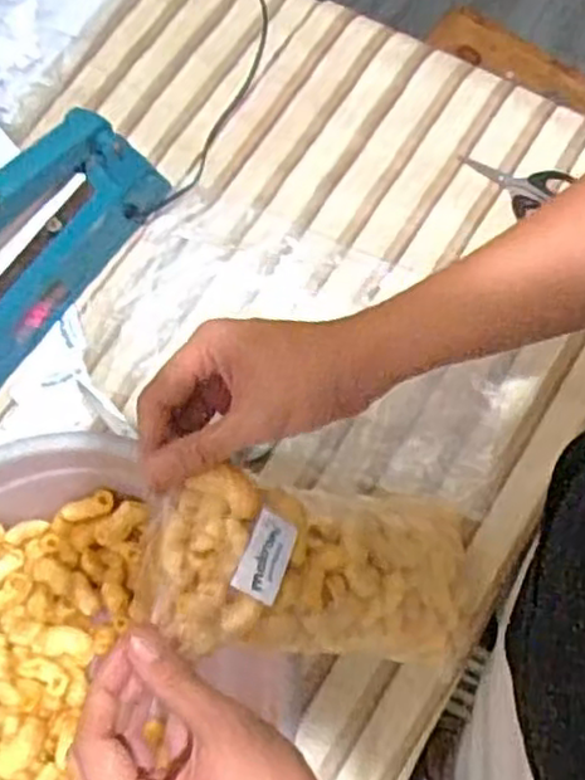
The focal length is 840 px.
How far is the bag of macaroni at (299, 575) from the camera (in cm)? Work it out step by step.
Endpoints: (139, 560), (465, 567)
Actual size ≈ 20.2 cm
Apparent size = √((465 - 139)² + (567 - 560)²) = 326 px
Depth = focal length × actual size / apparent size = 840 × 20.2 / 326 = 52.0 cm
